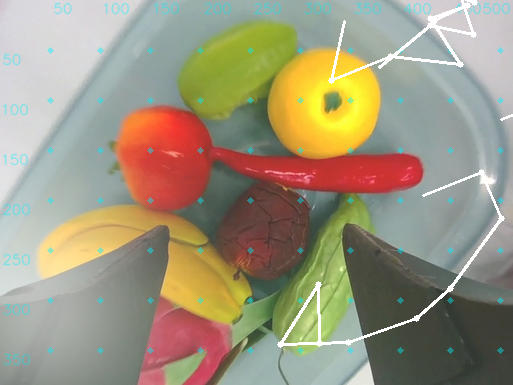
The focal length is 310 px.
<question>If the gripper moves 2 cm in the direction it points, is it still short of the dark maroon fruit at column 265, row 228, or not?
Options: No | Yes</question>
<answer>Yes</answer>
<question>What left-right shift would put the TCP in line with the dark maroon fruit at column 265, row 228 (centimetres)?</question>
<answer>0.6 cm to the right.</answer>
